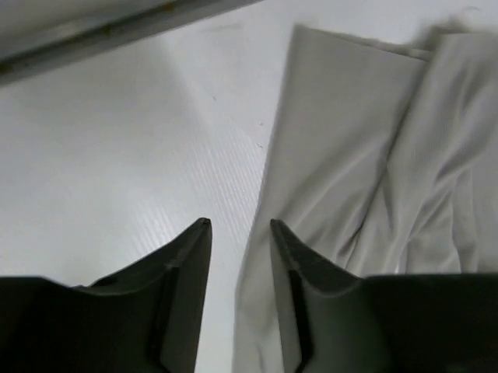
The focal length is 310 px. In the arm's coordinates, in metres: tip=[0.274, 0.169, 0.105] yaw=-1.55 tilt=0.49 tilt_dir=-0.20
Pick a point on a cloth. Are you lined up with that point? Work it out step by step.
Cloth: at (381, 172)
Spot straight below the gripper: (229, 165)
Gap right in the picture ~ 0.124 m
Gap up in the picture ~ -0.012 m
Picture right, in the arm's axes = (cos(yaw), sin(yaw)) = (cos(-1.55), sin(-1.55)) = (0.021, -1.000)
Picture up, in the arm's axes = (-sin(yaw), cos(yaw)) = (1.000, 0.021)
Move = gap right * picture right + gap up * picture up = 0.124 * (0.021, -1.000) + (-0.012) * (1.000, 0.021) = (-0.009, -0.124) m
New position = tip + move = (0.274, 0.169) + (-0.009, -0.124) = (0.265, 0.045) m
Length of the move = sqrt((-0.009)**2 + (-0.124)**2) = 0.124 m
Lined up (within 0.02 m)? 0.124 >= 0.02, so no
